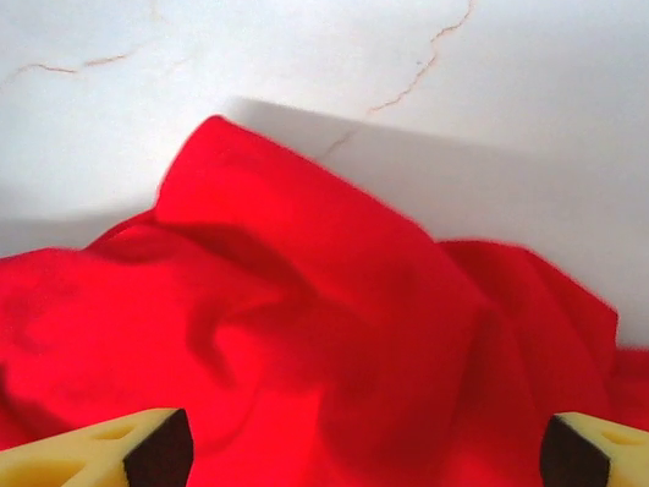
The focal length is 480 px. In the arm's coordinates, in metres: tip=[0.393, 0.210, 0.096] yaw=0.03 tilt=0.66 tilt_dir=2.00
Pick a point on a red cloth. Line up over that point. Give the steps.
Red cloth: pixel (370, 373)
Spot straight below the gripper: (390, 417)
Gap right in the image ≈ -0.006 m
Gap up in the image ≈ 0.010 m
Image right, in the arm's axes = (cos(yaw), sin(yaw)) = (cos(0.03), sin(0.03)) = (1.000, 0.030)
Image up, in the arm's axes = (-sin(yaw), cos(yaw)) = (-0.030, 1.000)
Move = gap right × image right + gap up × image up = -0.006 × (1.000, 0.030) + 0.010 × (-0.030, 1.000) = (-0.006, 0.010) m
New position = tip + move = (0.393, 0.210) + (-0.006, 0.010) = (0.387, 0.220) m
Length of the move = √((-0.006)² + 0.010²) = 0.012 m
Lined up already (within 0.02 m)? 0.012 < 0.02, so yes
